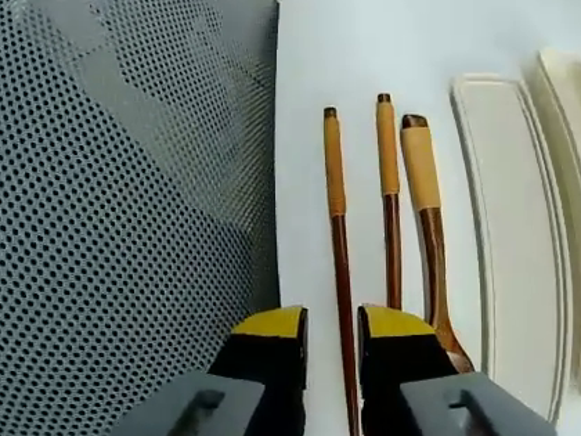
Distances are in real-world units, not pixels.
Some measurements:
The distance from the spot at pixel 184,319 to the spot at pixel 293,302 is 6 cm.
Between the spot at pixel 529,86 and the spot at pixel 126,234, the greater distance from the camera belongs to the spot at pixel 529,86.
Seen from the camera, the spot at pixel 388,162 lies at a depth of 15 cm.
